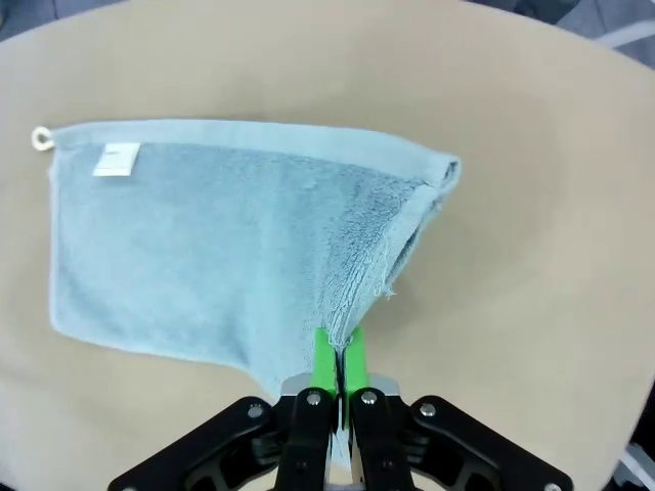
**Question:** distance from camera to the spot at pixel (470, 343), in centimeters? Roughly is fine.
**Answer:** around 30 centimeters

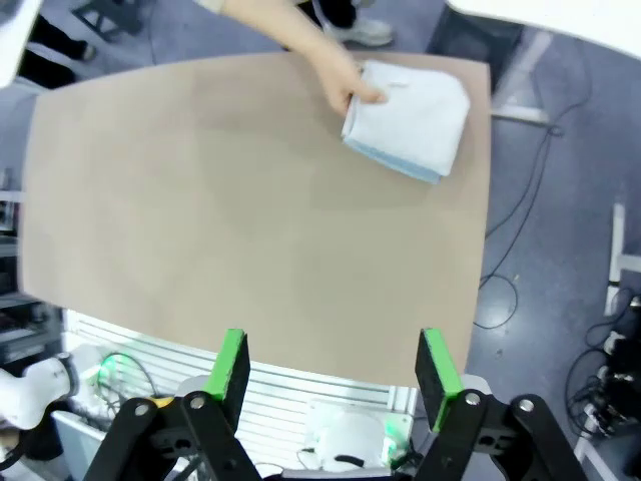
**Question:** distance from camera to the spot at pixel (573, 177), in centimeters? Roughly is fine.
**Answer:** around 131 centimeters

